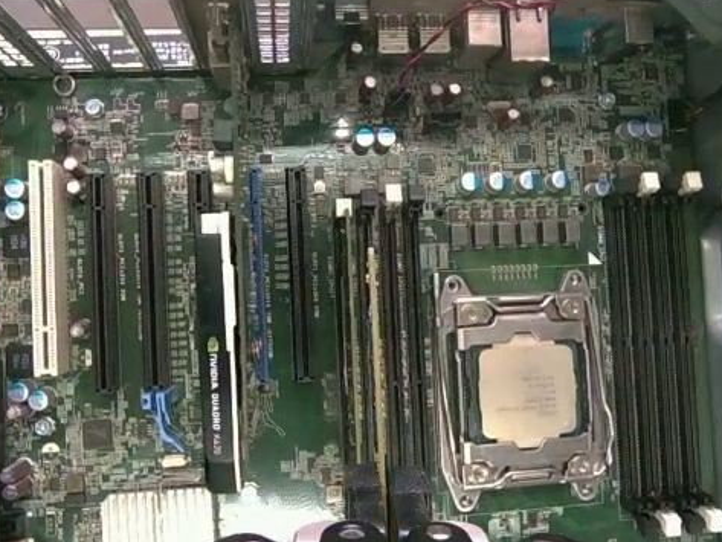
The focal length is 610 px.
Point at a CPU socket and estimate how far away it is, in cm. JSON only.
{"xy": [522, 408], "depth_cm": 26.1}
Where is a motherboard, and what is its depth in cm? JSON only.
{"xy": [272, 289], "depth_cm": 26.0}
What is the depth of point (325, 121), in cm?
26.6
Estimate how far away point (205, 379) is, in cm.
18.8
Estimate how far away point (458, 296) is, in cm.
26.6
